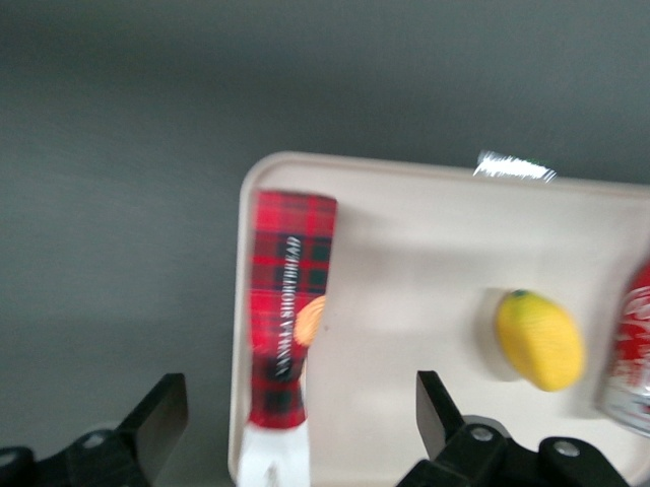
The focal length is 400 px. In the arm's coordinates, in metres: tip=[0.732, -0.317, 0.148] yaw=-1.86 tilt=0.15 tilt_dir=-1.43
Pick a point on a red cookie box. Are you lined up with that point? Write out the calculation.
Red cookie box: at (289, 331)
Spot straight below the gripper: (293, 347)
Gap right in the picture ≈ -0.002 m
Gap up in the picture ≈ 0.009 m
Picture right, in the arm's axes = (cos(yaw), sin(yaw)) = (cos(-1.86), sin(-1.86)) = (-0.285, -0.958)
Picture up, in the arm's axes = (-sin(yaw), cos(yaw)) = (0.958, -0.285)
Move = gap right × picture right + gap up × picture up = -0.002 × (-0.285, -0.958) + 0.009 × (0.958, -0.285) = (0.009, -0.001) m
New position = tip + move = (0.732, -0.317) + (0.009, -0.001) = (0.741, -0.318) m
Distance to move = √(0.009² + (-0.001)²) = 0.009 m
Lined up (within 0.02 m)? 0.009 < 0.02, so yes
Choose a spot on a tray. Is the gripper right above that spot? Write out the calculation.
Tray: at (415, 255)
Spot straight below the gripper: (293, 347)
Gap right in the picture ≈ 0.102 m
Gap up in the picture ≈ 0.031 m
Picture right, in the arm's axes = (cos(yaw), sin(yaw)) = (cos(-1.86), sin(-1.86)) = (-0.285, -0.958)
Picture up, in the arm's axes = (-sin(yaw), cos(yaw)) = (0.958, -0.285)
Move = gap right × picture right + gap up × picture up = 0.102 × (-0.285, -0.958) + 0.031 × (0.958, -0.285) = (0.001, -0.107) m
New position = tip + move = (0.732, -0.317) + (0.001, -0.107) = (0.733, -0.424) m
Distance to move = √(0.001² + (-0.107)²) = 0.107 m
Lined up (within 0.02 m)? 0.107 ≥ 0.02, so no
